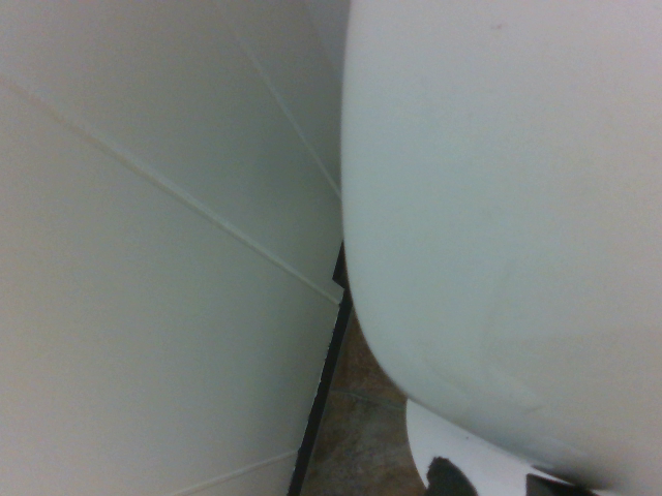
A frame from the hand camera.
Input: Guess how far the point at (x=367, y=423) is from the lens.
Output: 87 cm
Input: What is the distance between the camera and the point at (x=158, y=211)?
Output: 38 cm
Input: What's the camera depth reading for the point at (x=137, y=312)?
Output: 38 cm
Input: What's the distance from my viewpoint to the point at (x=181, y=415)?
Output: 46 cm
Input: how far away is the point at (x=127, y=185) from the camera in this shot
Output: 35 cm
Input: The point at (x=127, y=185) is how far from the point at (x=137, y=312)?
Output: 8 cm
